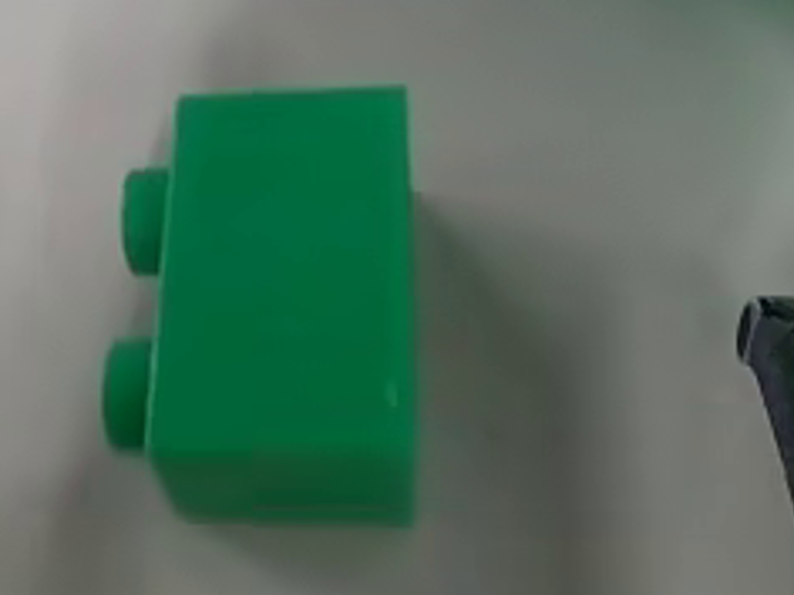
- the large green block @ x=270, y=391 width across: 18 millimetres
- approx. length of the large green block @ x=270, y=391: 32 millimetres
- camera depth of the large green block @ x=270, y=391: 91 millimetres
